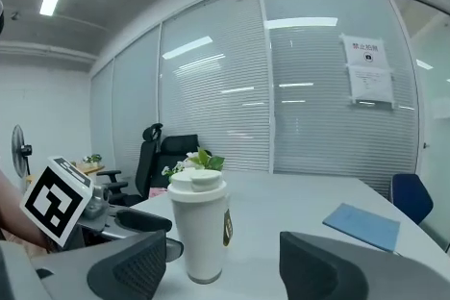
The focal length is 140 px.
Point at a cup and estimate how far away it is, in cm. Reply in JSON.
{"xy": [197, 193], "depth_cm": 17.8}
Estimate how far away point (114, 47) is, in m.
1.73
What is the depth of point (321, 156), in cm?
84.8
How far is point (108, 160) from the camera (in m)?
2.13
